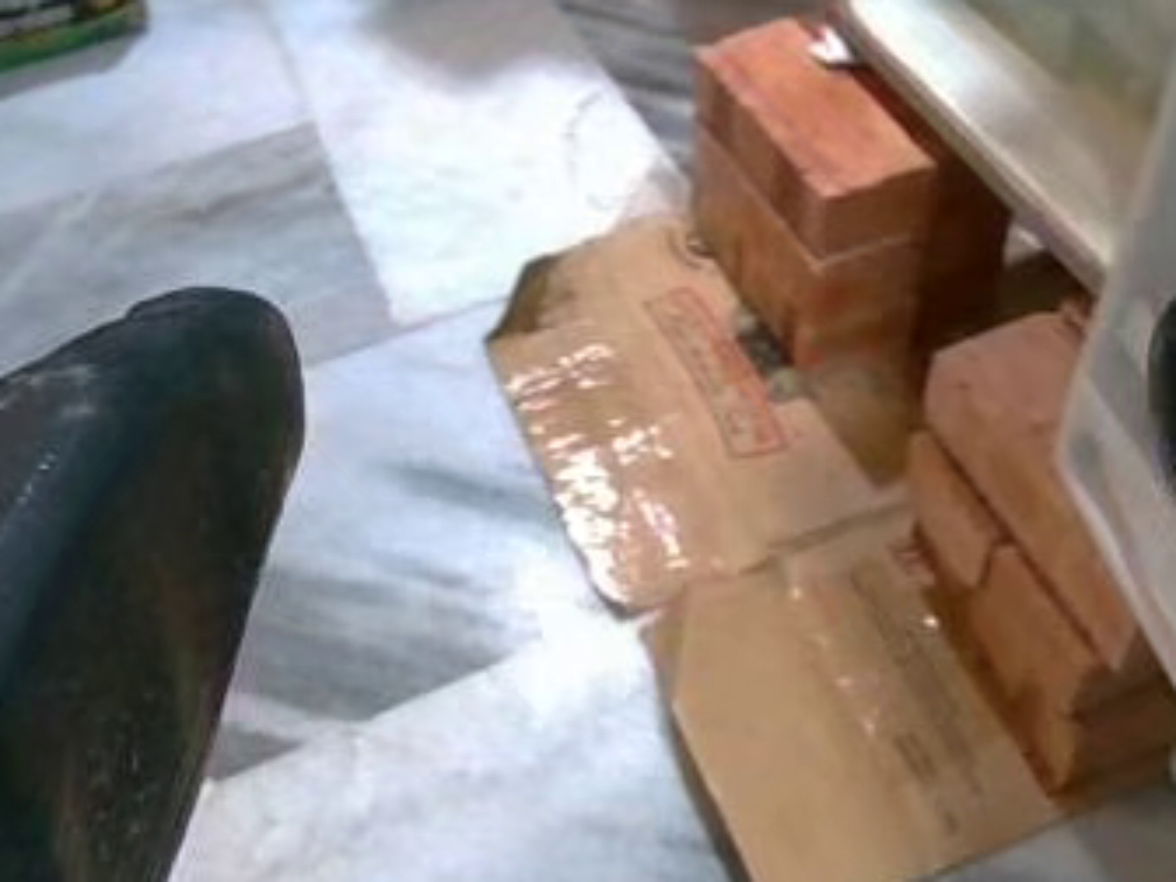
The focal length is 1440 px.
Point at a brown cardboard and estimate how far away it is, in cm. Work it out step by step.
Location: (852, 754)
Opposite edges: (773, 564), (921, 878)
Size in the image = √((921 - 773)² + (878 - 564)²) = 347 px
Actual size ≈ 22.0 cm
Distance = focal length × actual size / size in the image = 1440 × 22.0 / 347 = 91.3 cm
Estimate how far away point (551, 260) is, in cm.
118.5
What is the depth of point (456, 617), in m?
0.95
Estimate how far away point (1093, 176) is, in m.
0.89
